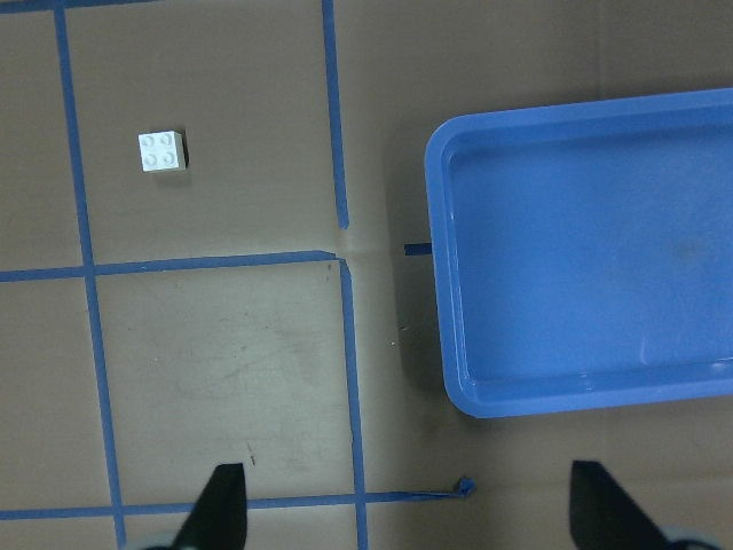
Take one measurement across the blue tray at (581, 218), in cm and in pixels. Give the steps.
Real span ≈ 26.6 cm
Edges: (576, 104), (604, 406)
Span in the image = sqrt((604 - 576)^2 + (406 - 104)^2) = 303 px
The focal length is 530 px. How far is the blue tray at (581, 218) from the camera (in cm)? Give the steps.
Depth = focal length * real span / span in the image = 530 * 26.6 / 303 = 46.5 cm
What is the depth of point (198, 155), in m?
0.490
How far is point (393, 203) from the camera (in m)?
0.490
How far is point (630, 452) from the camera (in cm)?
51.1
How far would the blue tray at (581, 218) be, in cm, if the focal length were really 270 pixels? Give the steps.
Depth = focal length * real span / span in the image = 270 * 26.6 / 303 = 23.7 cm
